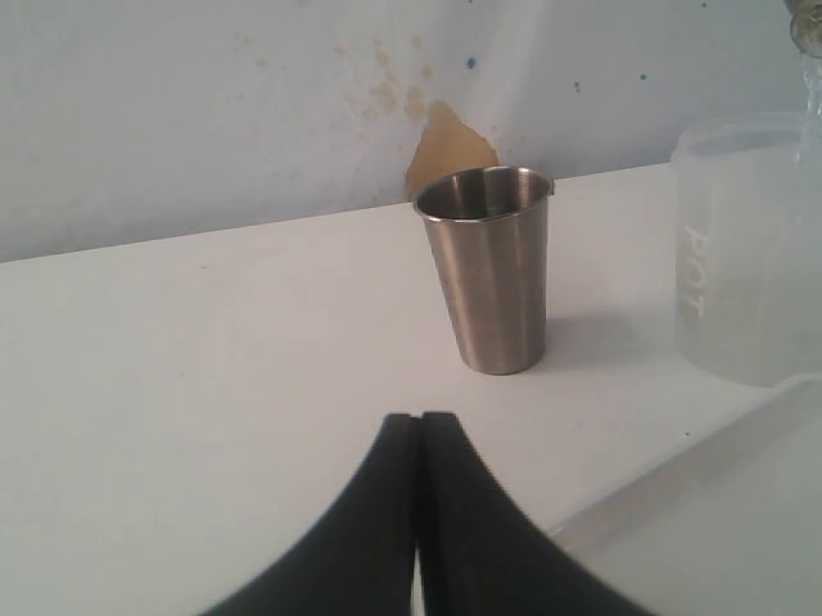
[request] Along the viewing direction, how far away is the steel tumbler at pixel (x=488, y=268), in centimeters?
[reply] 38.9
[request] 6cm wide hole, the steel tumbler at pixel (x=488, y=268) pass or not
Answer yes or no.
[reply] No.
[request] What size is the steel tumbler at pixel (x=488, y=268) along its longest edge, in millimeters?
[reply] 141
